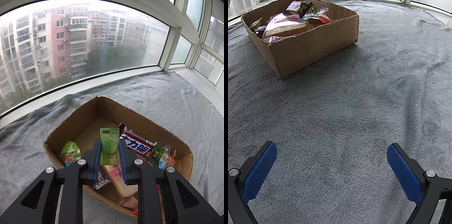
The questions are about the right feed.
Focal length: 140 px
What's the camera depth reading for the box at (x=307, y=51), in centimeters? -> About 18.0 cm.
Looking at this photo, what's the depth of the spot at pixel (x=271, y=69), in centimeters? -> About 20.3 cm.
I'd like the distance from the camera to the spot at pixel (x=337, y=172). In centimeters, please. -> About 13.1 cm.
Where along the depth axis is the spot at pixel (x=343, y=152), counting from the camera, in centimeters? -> About 14.2 cm.
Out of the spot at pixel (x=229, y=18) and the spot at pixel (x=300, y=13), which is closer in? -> The spot at pixel (x=300, y=13).
